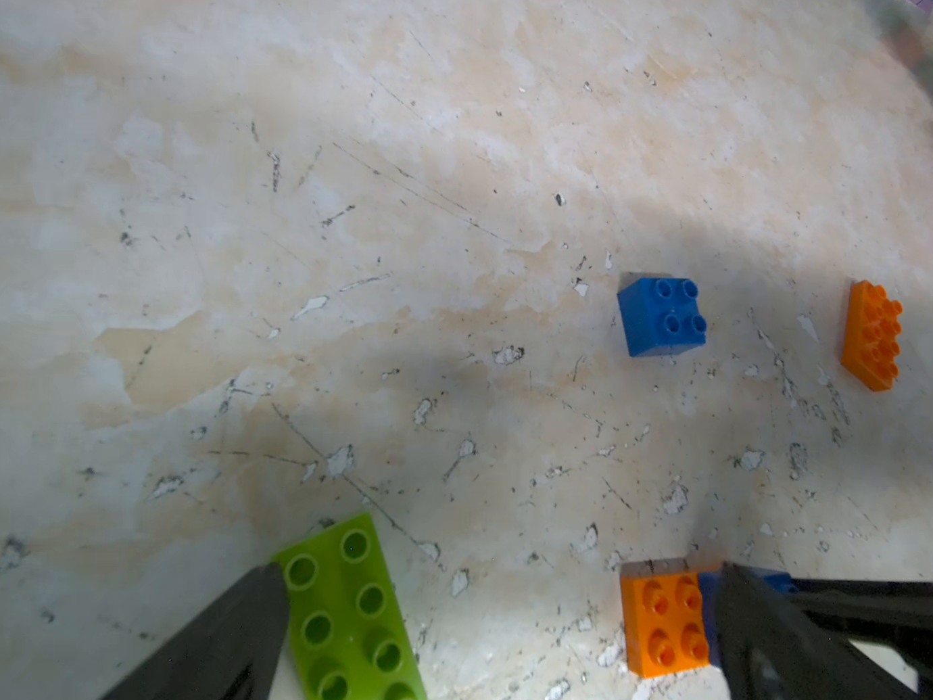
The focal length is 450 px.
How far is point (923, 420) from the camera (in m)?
0.300
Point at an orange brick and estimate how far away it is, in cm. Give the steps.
Position in the image: (874, 327)
Endpoints: (867, 385), (880, 286)
Size in the image = √((880 - 867)² + (385 - 286)²) = 100 px
True size ≈ 6.7 cm
Distance from the camera = focal length × true size / size in the image = 450 × 6.7 / 100 = 30.1 cm
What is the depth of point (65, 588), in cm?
12.6
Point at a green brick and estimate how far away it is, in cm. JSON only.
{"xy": [355, 663], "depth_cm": 13.7}
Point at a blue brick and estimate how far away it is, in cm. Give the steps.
Position in the image: (658, 302)
Endpoints: (655, 279), (671, 354)
Size in the image = √((671 - 655)² + (354 - 279)²) = 77 px
True size ≈ 3.4 cm
Distance from the camera = focal length × true size / size in the image = 450 × 3.4 / 77 = 19.9 cm
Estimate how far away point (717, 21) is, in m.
0.346
